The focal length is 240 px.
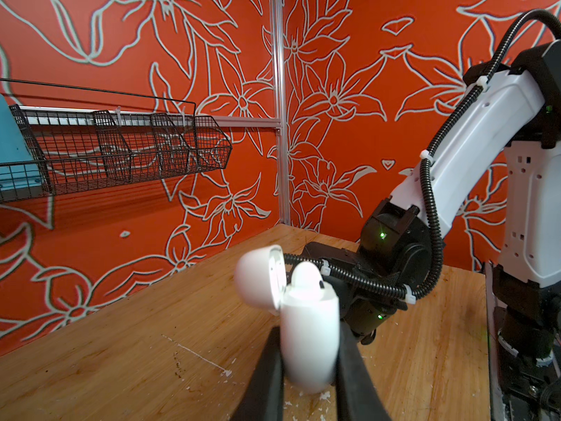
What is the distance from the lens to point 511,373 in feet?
1.08

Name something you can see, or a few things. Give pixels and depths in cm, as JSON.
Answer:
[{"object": "lid", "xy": [260, 277], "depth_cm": 8.3}, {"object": "seated earbud", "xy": [305, 277], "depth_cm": 8.6}]

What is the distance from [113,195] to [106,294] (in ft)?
0.74

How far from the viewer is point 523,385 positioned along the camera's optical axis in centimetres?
31.1

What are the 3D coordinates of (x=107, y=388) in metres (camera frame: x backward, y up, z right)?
(-0.406, -0.254, -0.262)

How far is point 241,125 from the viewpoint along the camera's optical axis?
0.82 m

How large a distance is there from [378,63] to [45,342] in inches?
39.58

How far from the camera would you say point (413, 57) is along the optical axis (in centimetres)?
61.7

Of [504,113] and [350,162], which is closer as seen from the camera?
[504,113]

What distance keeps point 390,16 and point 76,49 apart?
763mm

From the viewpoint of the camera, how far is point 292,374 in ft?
0.25

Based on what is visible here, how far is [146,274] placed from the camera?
2.256 feet

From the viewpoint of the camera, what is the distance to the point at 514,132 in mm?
229

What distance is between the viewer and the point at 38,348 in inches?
19.68

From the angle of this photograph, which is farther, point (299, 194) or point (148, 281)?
point (299, 194)

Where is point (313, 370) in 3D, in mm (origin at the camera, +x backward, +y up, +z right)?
(-73, -46, 11)

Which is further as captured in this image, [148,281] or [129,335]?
[148,281]

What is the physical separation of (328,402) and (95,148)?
640mm
